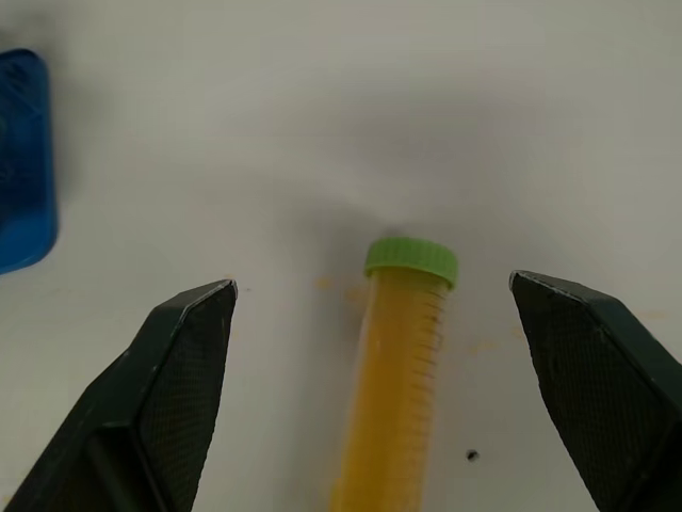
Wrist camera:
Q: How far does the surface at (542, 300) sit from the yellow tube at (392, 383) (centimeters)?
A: They're about 6.3cm apart.
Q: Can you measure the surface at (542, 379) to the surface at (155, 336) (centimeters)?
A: Just about 7.5cm.
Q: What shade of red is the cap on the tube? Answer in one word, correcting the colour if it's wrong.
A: Green
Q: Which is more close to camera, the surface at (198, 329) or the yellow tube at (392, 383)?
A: The closer one is the surface at (198, 329).
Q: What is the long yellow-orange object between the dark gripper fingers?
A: It is a capped plastic tube with markings along its side.
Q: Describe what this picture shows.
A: A tube with a green cap and yellow-orange contents lies on a pale surface between two dark gripper fingers, with part of a blue object at the left edge.
